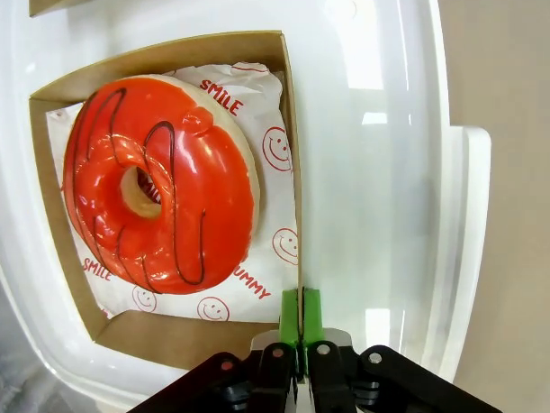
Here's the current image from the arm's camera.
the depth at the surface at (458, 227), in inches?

That's 4.3 inches.

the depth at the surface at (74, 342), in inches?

That's 8.7 inches.

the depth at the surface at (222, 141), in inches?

That's 4.2 inches.

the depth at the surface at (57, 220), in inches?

That's 5.7 inches.

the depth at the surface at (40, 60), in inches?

That's 5.9 inches.

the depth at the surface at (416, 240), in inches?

That's 5.2 inches.

